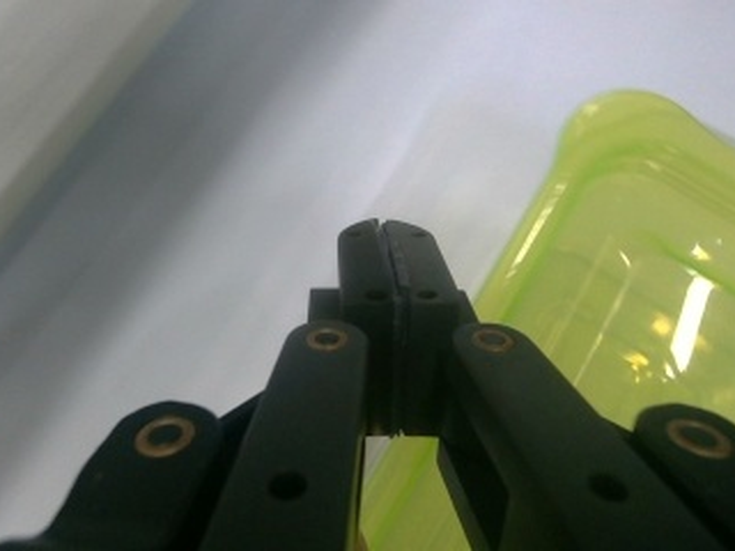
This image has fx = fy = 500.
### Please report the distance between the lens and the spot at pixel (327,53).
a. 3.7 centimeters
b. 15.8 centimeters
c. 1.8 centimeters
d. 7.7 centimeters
b

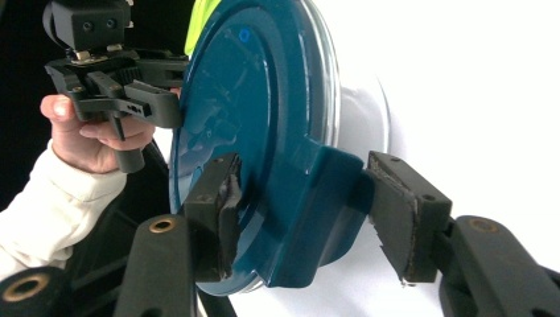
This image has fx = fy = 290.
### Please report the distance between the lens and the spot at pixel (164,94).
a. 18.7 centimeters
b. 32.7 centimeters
a

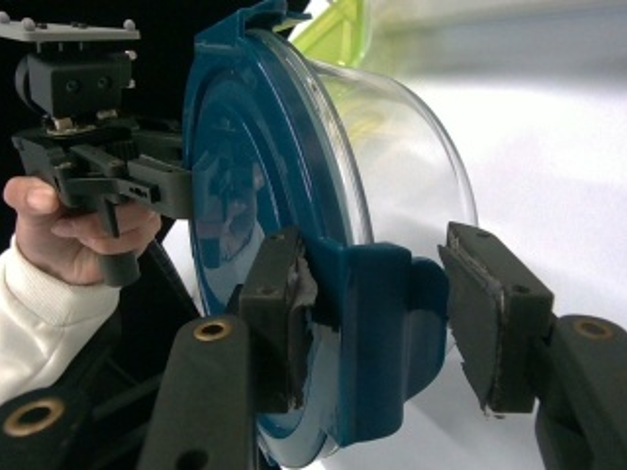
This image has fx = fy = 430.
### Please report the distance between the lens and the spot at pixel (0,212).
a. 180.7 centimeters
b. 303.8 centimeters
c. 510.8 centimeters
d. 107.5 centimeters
d

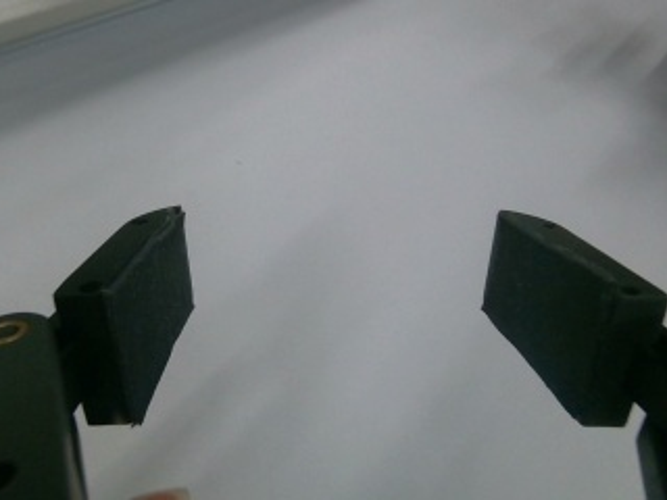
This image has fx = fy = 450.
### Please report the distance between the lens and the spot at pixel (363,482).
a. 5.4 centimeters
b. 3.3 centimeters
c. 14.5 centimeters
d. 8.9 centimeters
c

